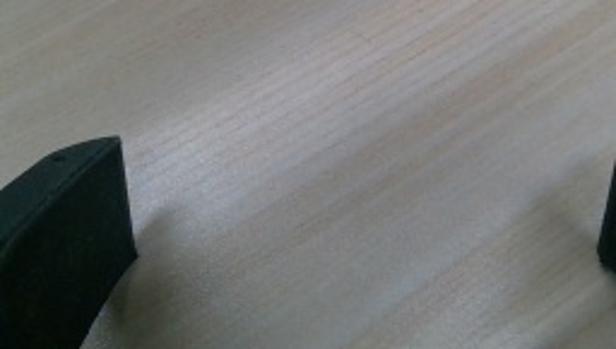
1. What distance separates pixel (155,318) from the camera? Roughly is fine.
10 centimeters
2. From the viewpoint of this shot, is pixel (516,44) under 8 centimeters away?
no
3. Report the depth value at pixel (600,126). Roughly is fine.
11 centimeters
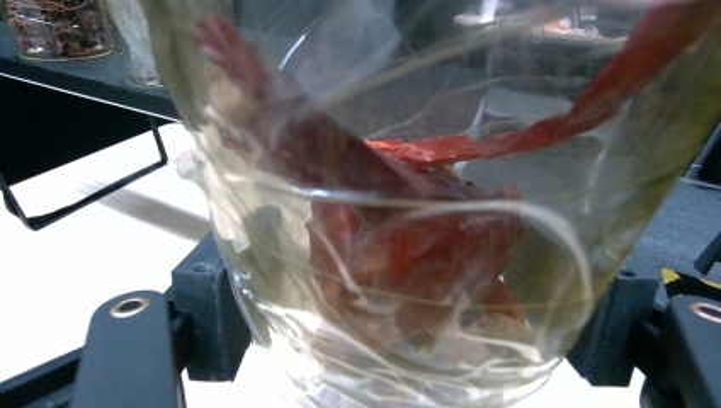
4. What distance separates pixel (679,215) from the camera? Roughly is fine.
170 centimeters
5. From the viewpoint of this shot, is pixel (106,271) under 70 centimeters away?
yes
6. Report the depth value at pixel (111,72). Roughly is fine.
27 centimeters
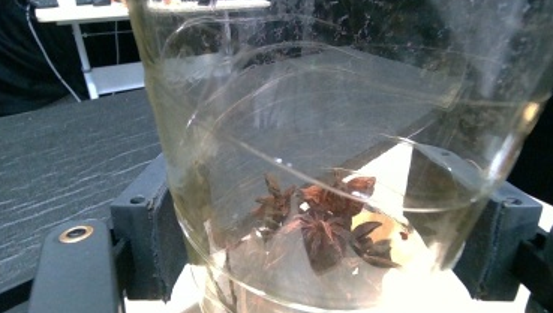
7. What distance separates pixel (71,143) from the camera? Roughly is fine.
22 centimeters
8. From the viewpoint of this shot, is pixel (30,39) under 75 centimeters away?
no
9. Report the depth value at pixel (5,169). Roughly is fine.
19 centimeters
